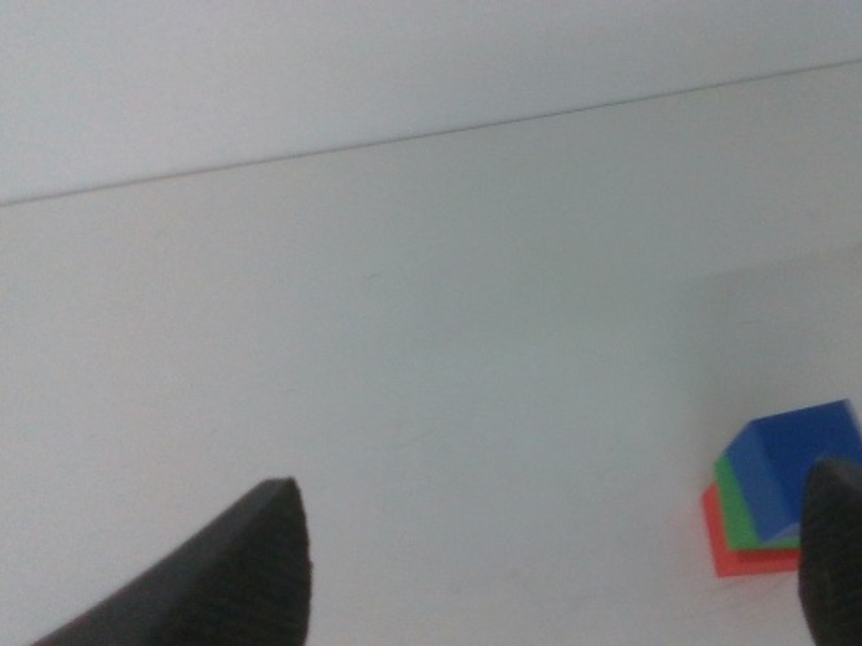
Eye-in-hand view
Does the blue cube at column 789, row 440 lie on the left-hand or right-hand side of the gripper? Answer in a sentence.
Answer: Relative to the gripper, the blue cube at column 789, row 440 is on the right.
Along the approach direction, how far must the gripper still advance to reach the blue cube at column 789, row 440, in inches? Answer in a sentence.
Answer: The remaining forward travel before the fingers are even with the blue cube at column 789, row 440 is 9.5 in.
